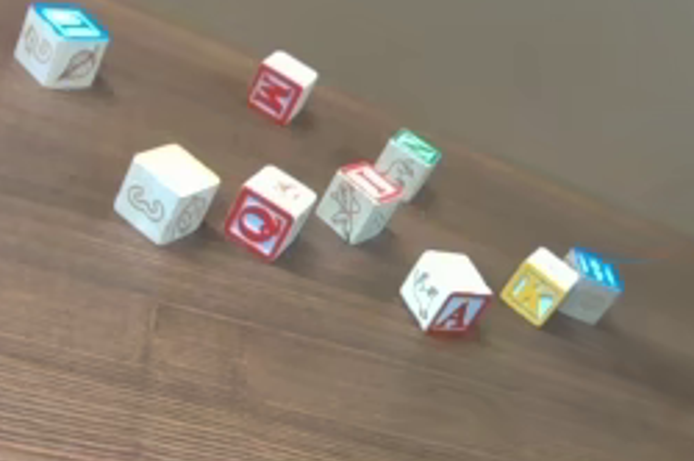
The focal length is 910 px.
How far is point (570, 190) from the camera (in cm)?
72.7
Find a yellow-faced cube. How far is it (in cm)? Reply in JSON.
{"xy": [545, 276], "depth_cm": 50.9}
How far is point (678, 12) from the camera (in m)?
0.66
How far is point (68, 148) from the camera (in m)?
0.42
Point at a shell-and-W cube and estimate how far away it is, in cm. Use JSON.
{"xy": [65, 40], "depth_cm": 44.5}
